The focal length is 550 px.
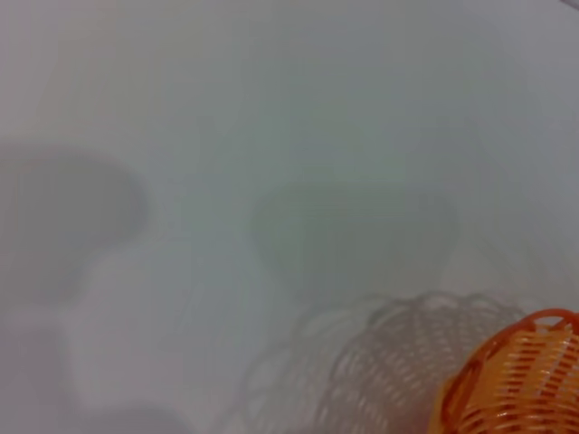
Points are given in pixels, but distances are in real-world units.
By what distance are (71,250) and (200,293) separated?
0.05 metres

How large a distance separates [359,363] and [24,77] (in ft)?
0.54

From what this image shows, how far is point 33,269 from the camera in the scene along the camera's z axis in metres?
0.17

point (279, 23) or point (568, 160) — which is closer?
point (279, 23)

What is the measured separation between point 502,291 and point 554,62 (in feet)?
0.62

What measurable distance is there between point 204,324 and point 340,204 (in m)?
0.08

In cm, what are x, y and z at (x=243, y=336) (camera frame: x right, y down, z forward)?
(-1.4, 4.3, 20.1)

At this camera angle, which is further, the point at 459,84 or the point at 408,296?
the point at 459,84

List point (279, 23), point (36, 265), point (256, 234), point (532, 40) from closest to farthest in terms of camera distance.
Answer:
1. point (36, 265)
2. point (256, 234)
3. point (279, 23)
4. point (532, 40)

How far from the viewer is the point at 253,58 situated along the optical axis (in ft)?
0.79

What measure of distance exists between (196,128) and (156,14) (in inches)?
1.90

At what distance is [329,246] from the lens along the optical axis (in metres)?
0.23

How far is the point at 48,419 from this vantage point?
0.16 m

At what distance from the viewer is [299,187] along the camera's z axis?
234mm

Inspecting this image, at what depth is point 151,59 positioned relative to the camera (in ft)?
0.69

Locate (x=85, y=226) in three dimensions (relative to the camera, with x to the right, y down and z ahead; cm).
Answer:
(-6.5, 0.2, 18.2)

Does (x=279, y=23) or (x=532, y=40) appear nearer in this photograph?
(x=279, y=23)

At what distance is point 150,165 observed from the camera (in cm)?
20.0

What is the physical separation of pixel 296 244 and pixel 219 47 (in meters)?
0.09

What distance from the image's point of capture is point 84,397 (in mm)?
168

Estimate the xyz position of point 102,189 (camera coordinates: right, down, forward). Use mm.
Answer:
(-61, -10, 188)

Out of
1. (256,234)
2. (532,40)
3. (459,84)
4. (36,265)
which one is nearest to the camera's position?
(36,265)

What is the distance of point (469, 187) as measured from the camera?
0.966 ft
